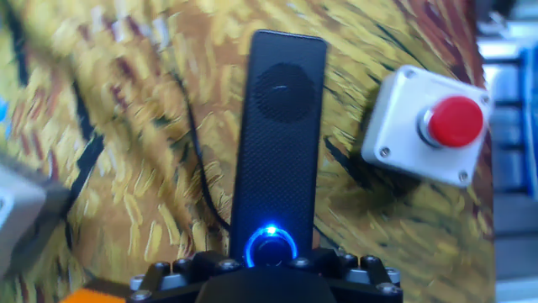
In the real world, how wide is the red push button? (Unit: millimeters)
33
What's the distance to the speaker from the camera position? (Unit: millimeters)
268
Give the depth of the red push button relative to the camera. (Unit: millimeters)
233
